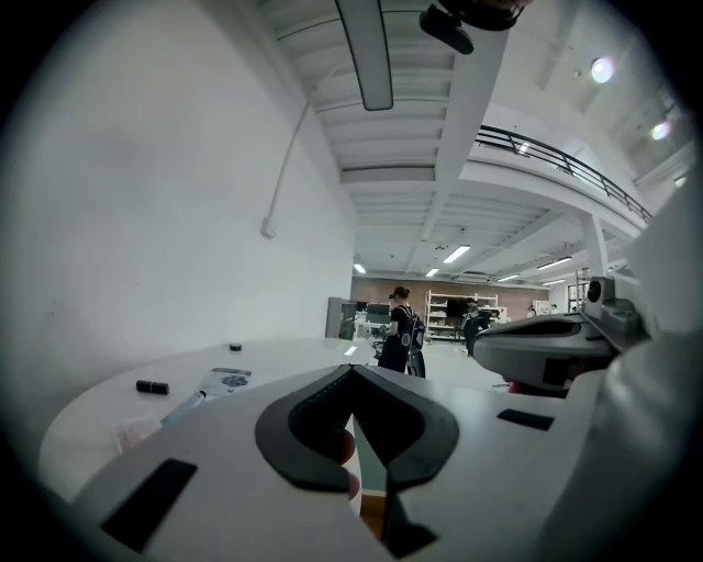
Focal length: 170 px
Judging by depth only, is the surface at 479,293 nearer to the viewer than the surface at 360,213? Write 1 for yes and 0 for no.
0
Estimate, in the real 3D scene, the distance from the surface at 479,293 to the surface at 291,318. (in m) Roughly is fine. Just the number.
5.7
So is the surface at 376,224 further from the camera than 5m, would you say? Write 1 for yes and 0 for no.
0
From this vantage point, how far off is the surface at 465,184 in m? Roughly is fine. Just the number.
1.6
Farther one, the surface at 291,318 or the surface at 361,195?
surface at 361,195
